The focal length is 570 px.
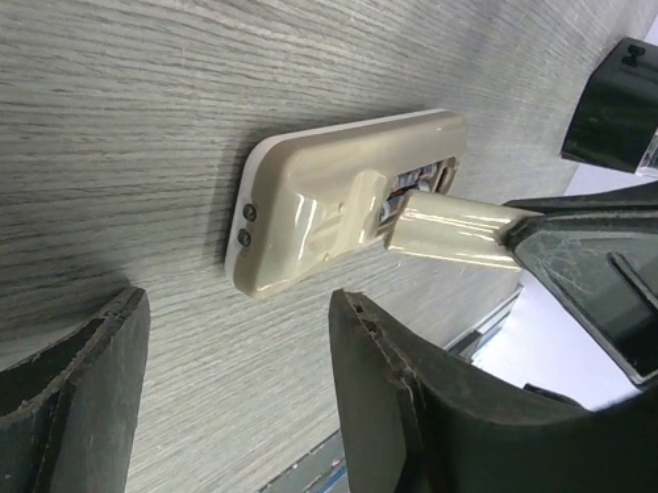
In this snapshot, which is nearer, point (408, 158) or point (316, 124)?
point (316, 124)

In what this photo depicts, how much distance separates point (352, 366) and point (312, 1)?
0.313 feet

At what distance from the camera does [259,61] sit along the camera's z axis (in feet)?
0.47

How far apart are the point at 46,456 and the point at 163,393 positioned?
0.380 ft

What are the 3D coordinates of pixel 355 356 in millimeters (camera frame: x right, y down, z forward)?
(5, 22, 113)

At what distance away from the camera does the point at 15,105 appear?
0.09 m

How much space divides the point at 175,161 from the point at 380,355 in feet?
0.23

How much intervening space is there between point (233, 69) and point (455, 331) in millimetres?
478

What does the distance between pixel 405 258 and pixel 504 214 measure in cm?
12.6

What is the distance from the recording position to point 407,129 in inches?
7.90

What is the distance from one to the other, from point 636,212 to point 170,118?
0.17 metres

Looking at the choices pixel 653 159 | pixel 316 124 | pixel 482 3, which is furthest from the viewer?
pixel 653 159

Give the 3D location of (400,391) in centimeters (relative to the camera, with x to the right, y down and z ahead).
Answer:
(1.0, 2.1, 8.5)

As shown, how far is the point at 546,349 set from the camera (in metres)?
0.83

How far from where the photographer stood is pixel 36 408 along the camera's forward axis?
6.9 centimetres

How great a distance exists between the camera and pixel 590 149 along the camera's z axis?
1.851 ft

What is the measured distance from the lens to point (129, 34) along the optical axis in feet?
0.35

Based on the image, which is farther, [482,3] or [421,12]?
[482,3]

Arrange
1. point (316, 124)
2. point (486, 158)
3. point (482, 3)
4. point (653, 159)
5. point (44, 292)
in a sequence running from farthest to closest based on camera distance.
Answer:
1. point (653, 159)
2. point (486, 158)
3. point (482, 3)
4. point (316, 124)
5. point (44, 292)

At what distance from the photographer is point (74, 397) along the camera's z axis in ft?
0.26

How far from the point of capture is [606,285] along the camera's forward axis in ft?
0.71

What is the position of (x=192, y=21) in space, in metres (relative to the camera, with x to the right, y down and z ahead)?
(-0.029, -0.049, 0.118)
